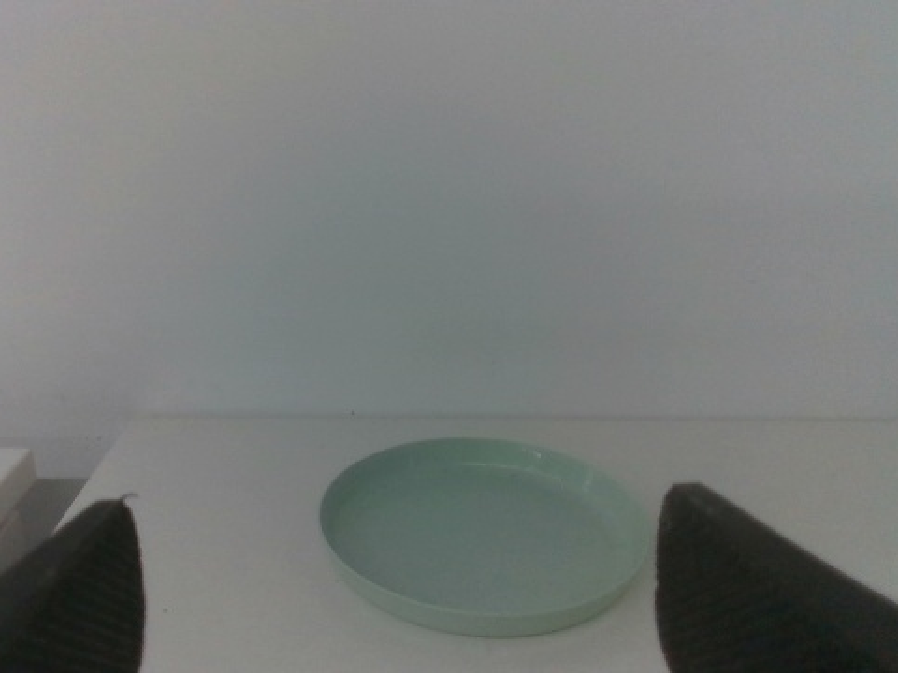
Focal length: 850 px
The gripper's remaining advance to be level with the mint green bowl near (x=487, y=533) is 32.6 centimetres.
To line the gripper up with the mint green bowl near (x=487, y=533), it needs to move 6.5 centimetres right.
